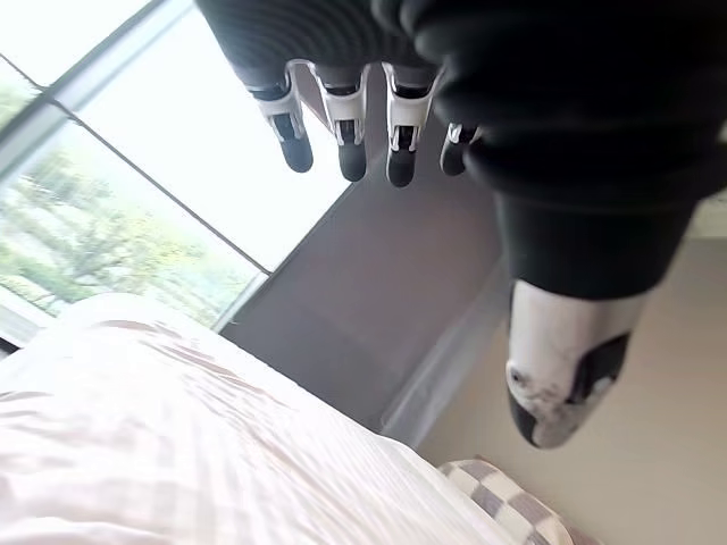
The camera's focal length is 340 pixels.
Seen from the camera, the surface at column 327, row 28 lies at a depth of 8 cm.
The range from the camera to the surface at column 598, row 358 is 6 cm.
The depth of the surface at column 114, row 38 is 167 cm.
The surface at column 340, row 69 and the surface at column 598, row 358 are 12 cm apart.
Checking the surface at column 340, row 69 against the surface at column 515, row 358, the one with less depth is the surface at column 515, row 358.
